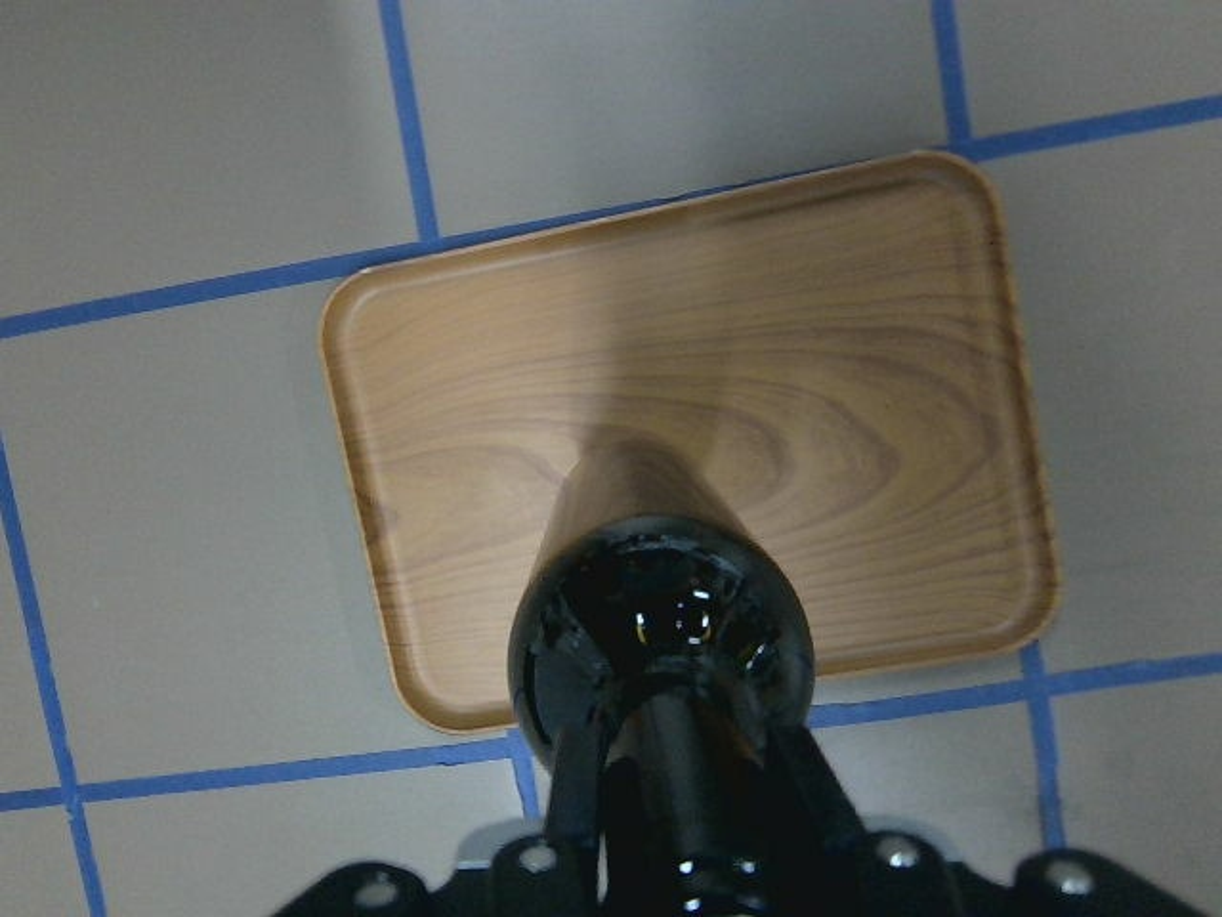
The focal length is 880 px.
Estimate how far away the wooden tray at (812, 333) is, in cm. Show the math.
Real size ≈ 30.9 cm
Opposite edges: (362, 518), (1026, 389)
Size in pixels = √((1026 - 362)² + (518 - 389)²) = 676 px
Depth = focal length · real size / size in pixels = 880 · 30.9 / 676 = 40.2 cm
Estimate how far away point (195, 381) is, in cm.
42.9
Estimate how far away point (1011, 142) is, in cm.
38.5
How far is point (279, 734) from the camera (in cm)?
44.2
